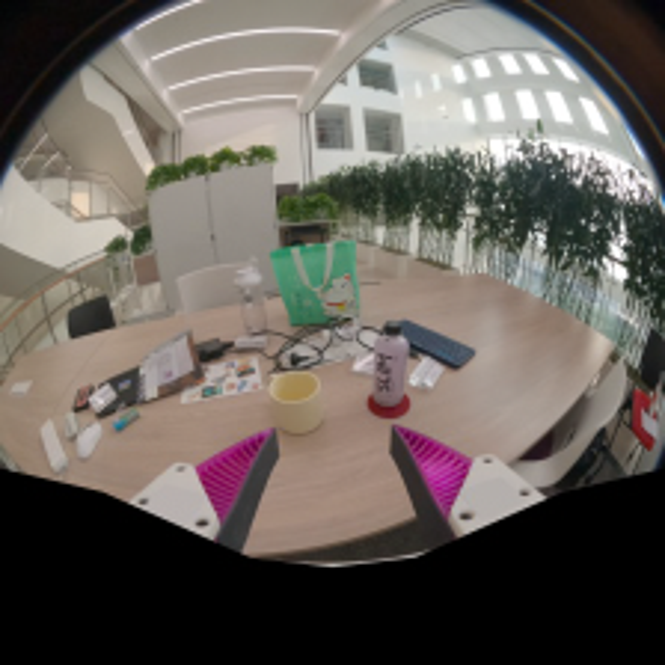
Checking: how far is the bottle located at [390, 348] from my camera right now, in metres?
roughly 0.46 metres
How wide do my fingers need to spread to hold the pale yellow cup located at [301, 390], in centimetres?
roughly 8 centimetres
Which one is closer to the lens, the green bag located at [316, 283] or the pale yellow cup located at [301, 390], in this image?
the pale yellow cup
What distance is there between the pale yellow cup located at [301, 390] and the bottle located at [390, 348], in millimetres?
roughly 192 millimetres
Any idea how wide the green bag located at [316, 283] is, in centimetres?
roughly 24 centimetres
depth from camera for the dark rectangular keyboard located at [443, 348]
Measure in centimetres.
roughly 66 centimetres
